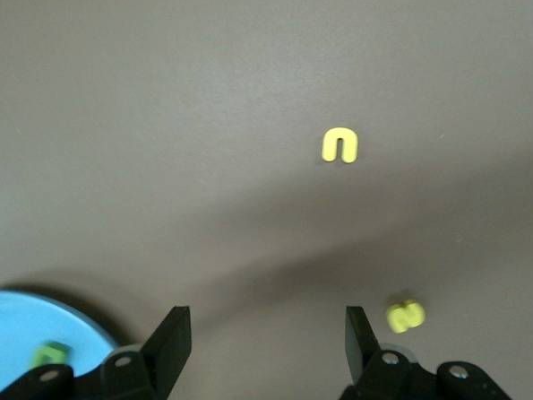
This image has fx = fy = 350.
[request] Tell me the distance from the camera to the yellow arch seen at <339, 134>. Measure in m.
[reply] 0.246
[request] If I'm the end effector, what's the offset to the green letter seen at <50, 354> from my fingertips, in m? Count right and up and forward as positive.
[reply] -0.174, -0.074, 0.095
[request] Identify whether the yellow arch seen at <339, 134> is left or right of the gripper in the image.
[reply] right
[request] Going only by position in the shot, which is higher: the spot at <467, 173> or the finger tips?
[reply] the spot at <467, 173>
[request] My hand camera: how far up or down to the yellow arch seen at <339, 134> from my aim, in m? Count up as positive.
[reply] 0.093
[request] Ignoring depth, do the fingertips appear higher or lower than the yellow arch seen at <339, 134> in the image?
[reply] lower
